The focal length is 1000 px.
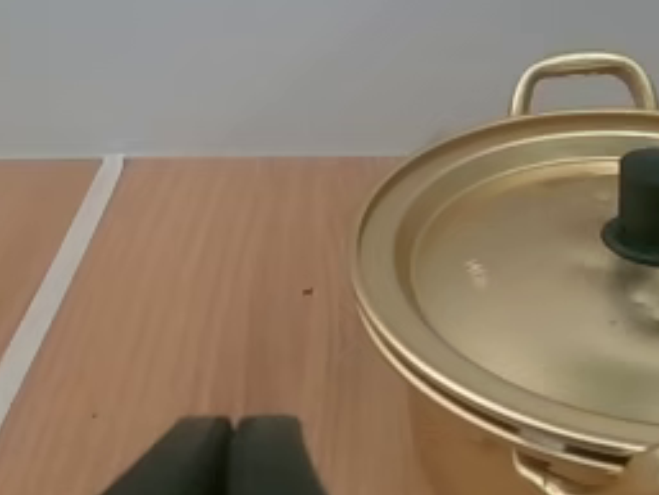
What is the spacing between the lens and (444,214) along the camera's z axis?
0.314m

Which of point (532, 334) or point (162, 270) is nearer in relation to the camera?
point (532, 334)

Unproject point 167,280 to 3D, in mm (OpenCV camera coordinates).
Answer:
(-66, 14, 413)

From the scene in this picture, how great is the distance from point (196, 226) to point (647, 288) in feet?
0.773

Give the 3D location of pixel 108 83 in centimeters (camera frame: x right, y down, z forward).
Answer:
(-10.7, -8.0, 48.5)

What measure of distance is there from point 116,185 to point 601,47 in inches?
9.37

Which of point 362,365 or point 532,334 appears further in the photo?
point 362,365

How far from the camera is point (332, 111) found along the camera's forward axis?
485mm

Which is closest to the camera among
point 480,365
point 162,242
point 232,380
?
point 480,365

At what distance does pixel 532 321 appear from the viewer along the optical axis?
0.845 feet

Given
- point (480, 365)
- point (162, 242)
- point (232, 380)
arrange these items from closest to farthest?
point (480, 365) < point (232, 380) < point (162, 242)

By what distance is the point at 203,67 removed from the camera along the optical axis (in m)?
0.477

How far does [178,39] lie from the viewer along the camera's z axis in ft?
1.544

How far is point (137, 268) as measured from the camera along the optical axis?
42.2cm

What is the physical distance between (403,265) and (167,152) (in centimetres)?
24.3

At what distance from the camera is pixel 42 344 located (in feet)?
1.243

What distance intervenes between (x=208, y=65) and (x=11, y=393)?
191 millimetres

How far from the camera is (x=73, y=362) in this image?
369 mm

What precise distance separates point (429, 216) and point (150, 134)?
22.7cm

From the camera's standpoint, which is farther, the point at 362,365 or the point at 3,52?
the point at 3,52

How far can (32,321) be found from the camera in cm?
39.2

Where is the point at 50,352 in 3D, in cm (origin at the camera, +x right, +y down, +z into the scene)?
(-10.4, 3.9, 37.6)

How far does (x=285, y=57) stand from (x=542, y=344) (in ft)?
0.853
